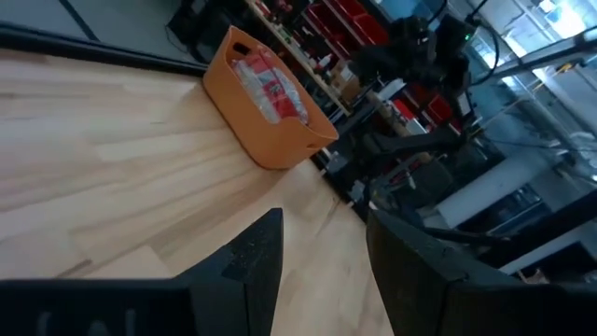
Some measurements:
the orange basket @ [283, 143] depth along approach from the jaw tips ... 0.404 m.
the orange basket left/right from fingers ... 0.041 m left.
